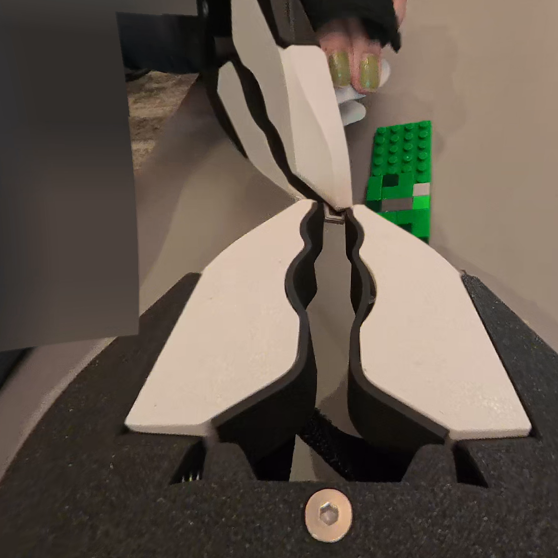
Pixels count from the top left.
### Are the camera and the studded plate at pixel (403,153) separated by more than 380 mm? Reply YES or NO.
NO

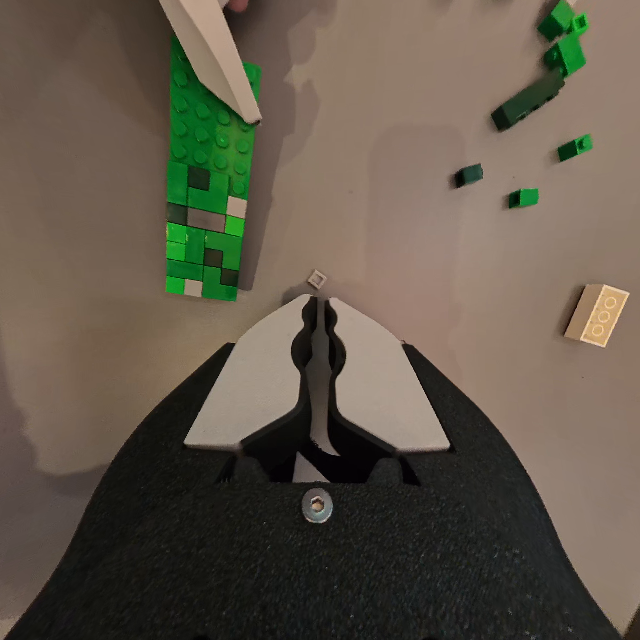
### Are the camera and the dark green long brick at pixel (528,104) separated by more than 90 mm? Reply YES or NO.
YES

